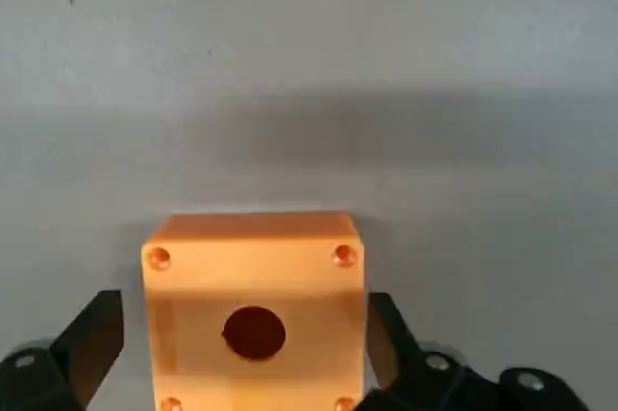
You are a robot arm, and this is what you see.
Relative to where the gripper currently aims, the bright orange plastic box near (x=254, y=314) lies 0.3 cm to the right and 0.5 cm down.
